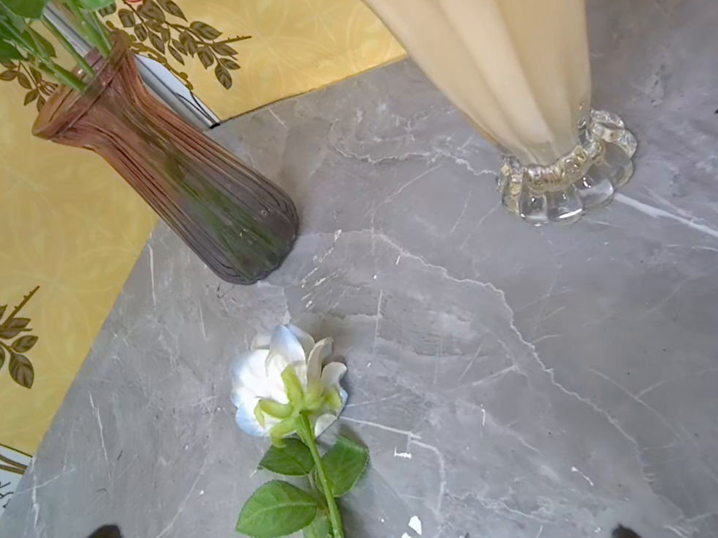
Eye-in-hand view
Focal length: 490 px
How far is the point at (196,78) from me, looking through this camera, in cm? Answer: 72.9
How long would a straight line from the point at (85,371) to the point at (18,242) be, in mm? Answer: 179
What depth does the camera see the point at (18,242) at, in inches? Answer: 24.5
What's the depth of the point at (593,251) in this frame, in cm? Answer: 30.6
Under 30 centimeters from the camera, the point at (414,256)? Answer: No.
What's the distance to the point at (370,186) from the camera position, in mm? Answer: 467
